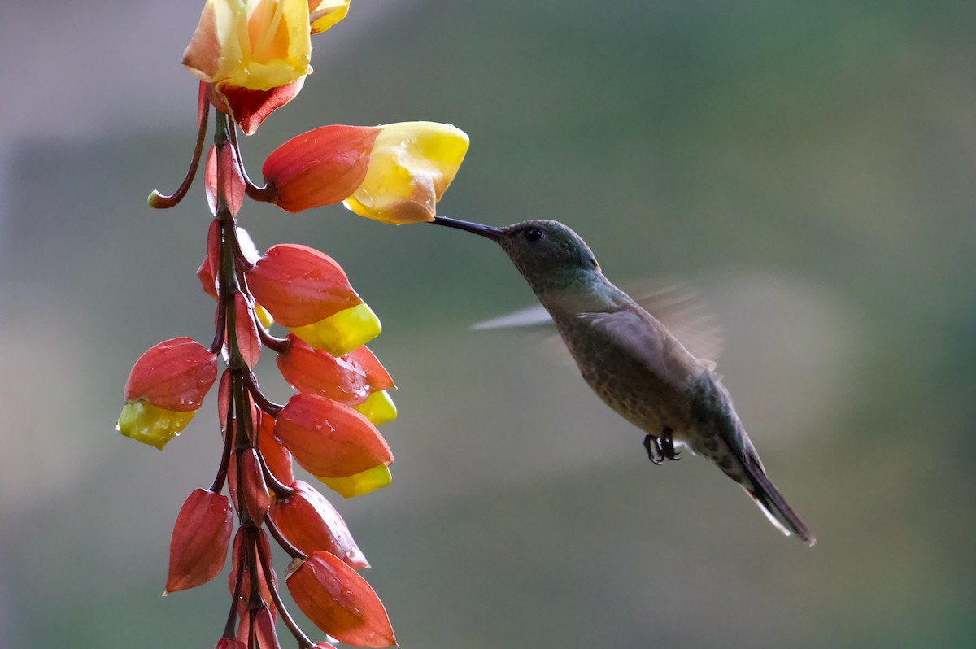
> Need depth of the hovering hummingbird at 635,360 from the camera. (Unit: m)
0.278 meters.
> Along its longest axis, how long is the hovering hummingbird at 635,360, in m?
0.100 meters.
